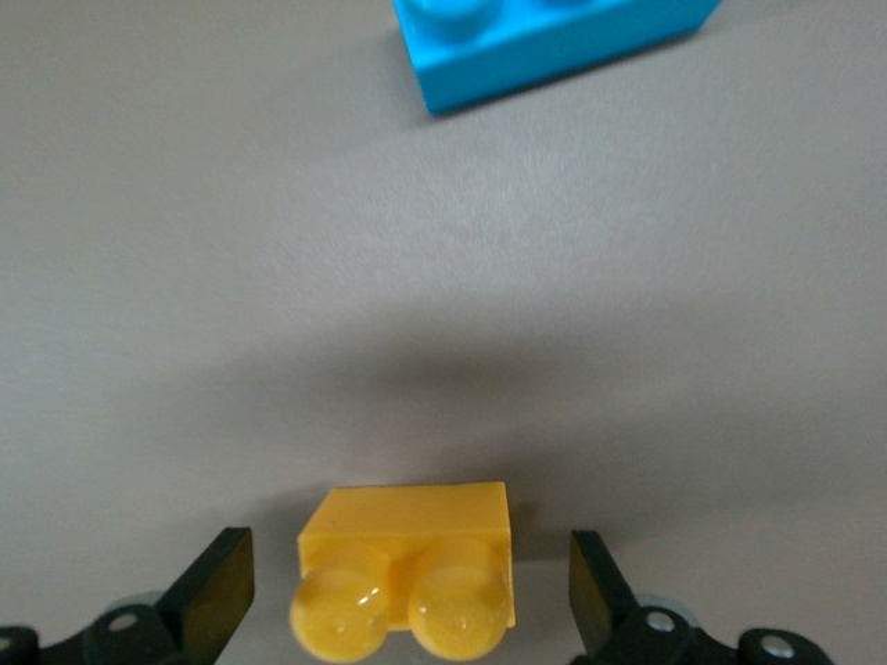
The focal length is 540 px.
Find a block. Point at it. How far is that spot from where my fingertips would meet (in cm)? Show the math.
Where the fingertips would meet: pixel (414, 541), depth ≈ 16.4 cm
Block: pixel (413, 557), depth ≈ 15.3 cm
Forward = object depth - fingertip depth = 15.3 - 16.4 = -1.1 cm
Right of the fingertips ≈ 0.1 cm
Down from the fingertips ≈ 0.0 cm
Distance = sqrt(forward^2 + right^2 + down^2) = sqrt((-1.1)^2 + 0.1^2 + 0.0^2) = 1.1 cm
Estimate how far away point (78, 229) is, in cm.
18.4
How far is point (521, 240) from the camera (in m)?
0.179
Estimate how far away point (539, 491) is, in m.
0.186
